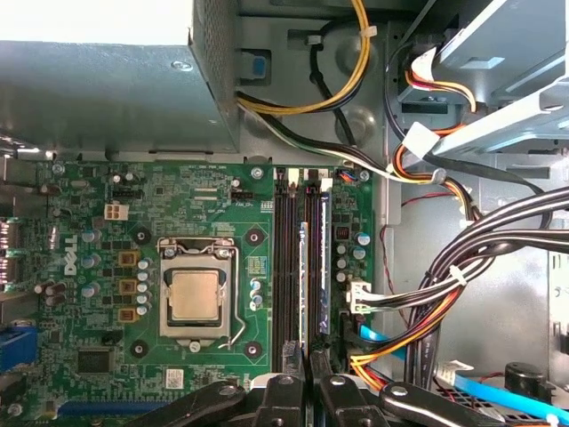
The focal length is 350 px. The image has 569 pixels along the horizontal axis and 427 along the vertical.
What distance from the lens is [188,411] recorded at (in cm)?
8.9

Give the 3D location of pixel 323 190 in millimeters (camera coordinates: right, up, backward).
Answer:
(25, 18, -224)

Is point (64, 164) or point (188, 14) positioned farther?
point (64, 164)

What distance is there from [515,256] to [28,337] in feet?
1.131

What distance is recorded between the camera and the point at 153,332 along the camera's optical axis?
0.234 m

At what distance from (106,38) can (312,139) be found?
0.171 metres

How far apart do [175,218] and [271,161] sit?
0.251 feet

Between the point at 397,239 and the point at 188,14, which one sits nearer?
the point at 188,14

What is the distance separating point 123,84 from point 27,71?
0.030 metres

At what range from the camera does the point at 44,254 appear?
23.3cm

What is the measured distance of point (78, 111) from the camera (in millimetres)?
159

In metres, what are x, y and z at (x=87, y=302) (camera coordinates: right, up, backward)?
(-0.130, -0.056, -0.233)

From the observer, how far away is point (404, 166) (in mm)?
216

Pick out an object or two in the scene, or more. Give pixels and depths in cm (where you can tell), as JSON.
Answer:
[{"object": "ram", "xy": [302, 285]}, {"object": "processor socket", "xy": [196, 298], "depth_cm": 23.0}, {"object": "cable bundles", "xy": [480, 258]}]

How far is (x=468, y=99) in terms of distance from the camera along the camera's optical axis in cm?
17.1

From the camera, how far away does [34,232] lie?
233mm

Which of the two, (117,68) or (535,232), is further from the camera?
(535,232)

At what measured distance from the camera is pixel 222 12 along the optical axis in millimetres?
159
